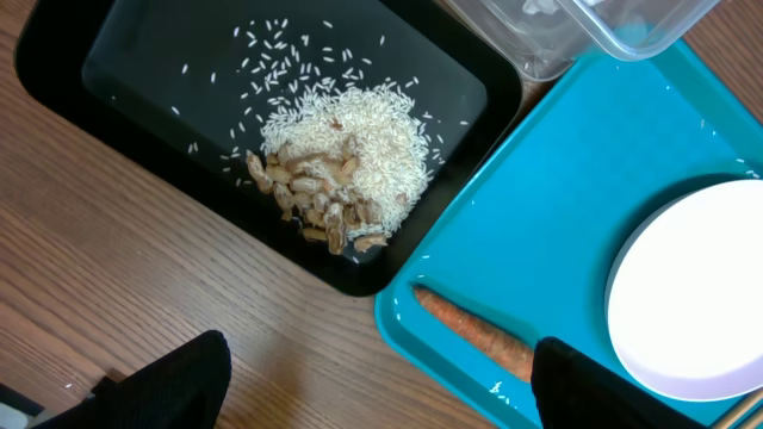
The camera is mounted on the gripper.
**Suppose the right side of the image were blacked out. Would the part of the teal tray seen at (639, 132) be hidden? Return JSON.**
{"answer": "yes"}

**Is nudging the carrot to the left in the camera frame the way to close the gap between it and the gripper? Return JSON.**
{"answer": "yes"}

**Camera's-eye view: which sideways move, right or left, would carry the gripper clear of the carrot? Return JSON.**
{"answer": "left"}

